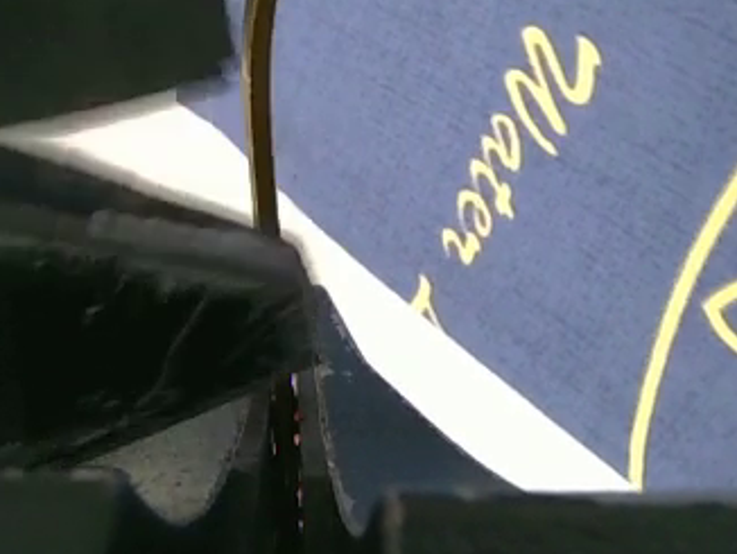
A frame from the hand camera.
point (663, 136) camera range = 22.9 cm
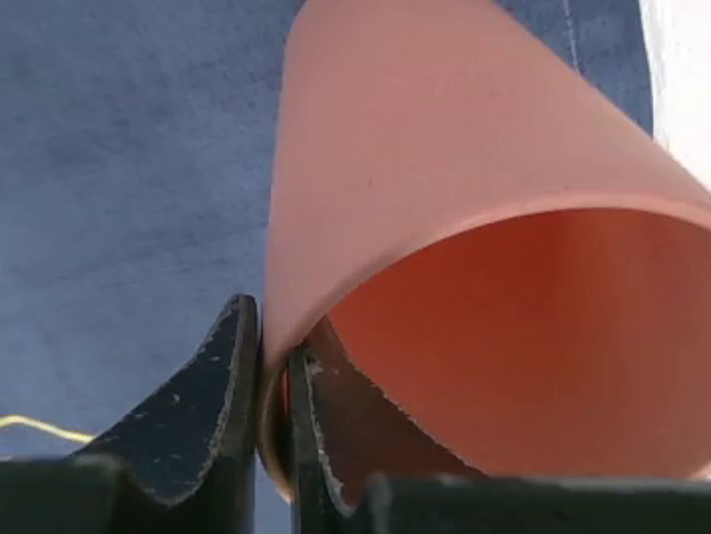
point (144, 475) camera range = 7.1 cm
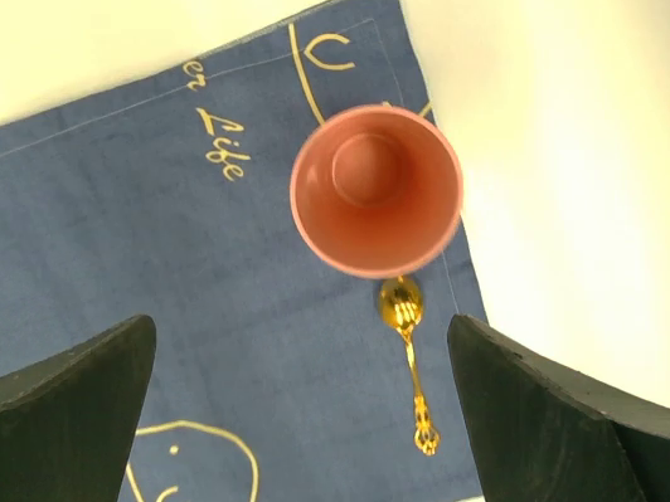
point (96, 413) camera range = 10.5 cm
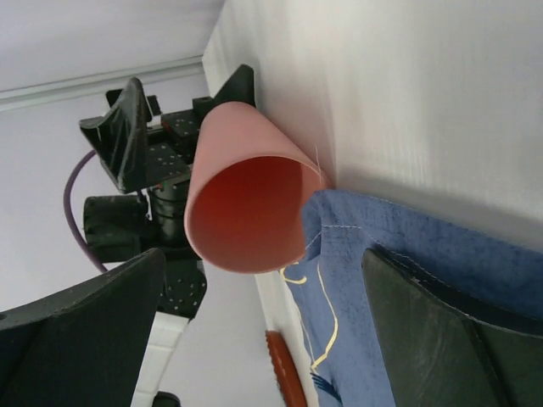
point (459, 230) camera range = 9.5 cm
